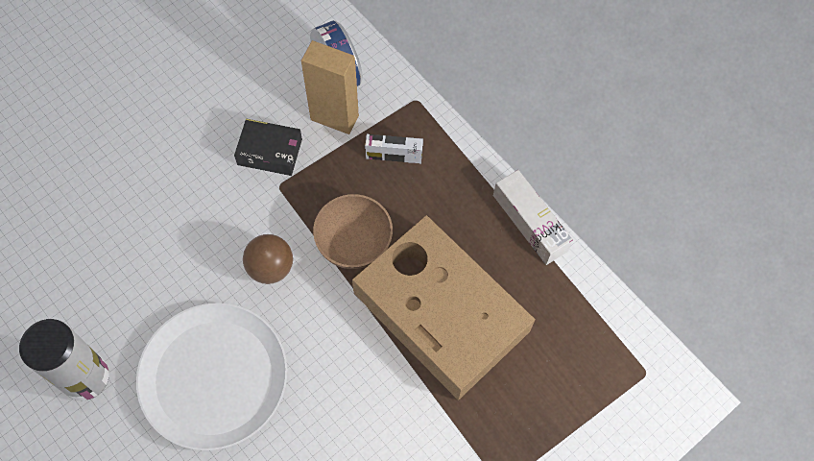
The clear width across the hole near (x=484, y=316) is 0.8 centimeters.
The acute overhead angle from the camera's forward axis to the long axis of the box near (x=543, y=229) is 35 deg.
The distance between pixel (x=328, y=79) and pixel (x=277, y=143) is 11.5 centimeters.
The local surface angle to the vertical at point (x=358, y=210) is 38 deg.
